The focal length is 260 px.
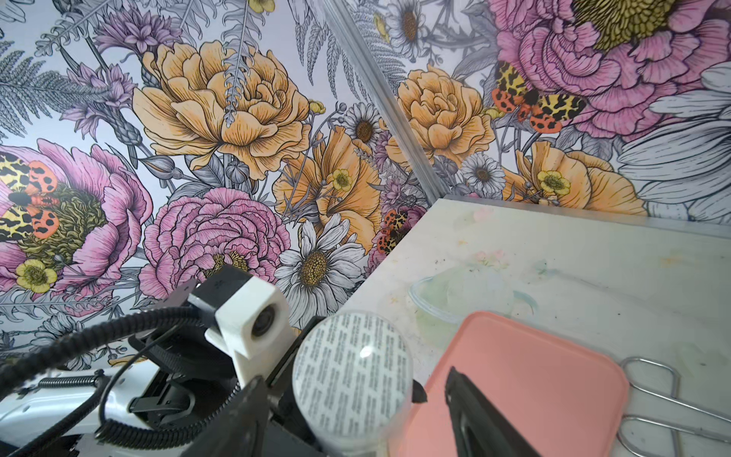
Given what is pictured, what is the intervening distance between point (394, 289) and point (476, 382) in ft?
0.972

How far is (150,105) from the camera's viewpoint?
524 mm

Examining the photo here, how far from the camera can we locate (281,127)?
636 millimetres

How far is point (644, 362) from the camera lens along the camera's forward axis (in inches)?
12.37

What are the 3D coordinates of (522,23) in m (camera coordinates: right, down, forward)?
(0.253, -0.309, 0.394)

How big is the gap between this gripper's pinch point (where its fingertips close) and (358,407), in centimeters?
0.7

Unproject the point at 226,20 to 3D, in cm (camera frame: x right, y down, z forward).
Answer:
(-28.2, -43.5, 54.5)

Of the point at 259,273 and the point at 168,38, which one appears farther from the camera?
the point at 259,273

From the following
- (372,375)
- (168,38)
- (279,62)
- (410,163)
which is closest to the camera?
(372,375)

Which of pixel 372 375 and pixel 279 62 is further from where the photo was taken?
pixel 279 62

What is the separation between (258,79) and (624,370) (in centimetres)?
80.3

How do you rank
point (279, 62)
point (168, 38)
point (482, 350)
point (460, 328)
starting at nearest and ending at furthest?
point (482, 350)
point (460, 328)
point (168, 38)
point (279, 62)

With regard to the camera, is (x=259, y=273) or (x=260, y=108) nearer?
(x=260, y=108)

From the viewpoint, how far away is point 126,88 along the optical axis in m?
0.503

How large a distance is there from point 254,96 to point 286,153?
134mm

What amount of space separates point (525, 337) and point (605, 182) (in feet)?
1.014

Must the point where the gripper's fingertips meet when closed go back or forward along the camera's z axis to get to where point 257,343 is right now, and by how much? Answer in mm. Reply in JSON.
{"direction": "forward", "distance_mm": 53}

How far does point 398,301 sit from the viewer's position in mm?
638

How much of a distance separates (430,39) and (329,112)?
280 mm

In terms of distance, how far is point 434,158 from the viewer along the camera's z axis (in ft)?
2.523

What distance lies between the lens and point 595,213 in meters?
0.491

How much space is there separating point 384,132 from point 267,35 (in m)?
0.361

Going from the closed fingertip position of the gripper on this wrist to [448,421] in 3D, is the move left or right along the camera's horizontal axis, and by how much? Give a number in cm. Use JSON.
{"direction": "right", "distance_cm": 13.9}

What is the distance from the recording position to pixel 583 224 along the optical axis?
0.481 m

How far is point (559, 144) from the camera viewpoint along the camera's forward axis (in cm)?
48.0

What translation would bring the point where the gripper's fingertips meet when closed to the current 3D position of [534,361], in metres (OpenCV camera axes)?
(0.262, 0.120, 0.286)

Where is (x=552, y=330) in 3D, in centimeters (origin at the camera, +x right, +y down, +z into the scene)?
(30.2, 13.3, 39.7)
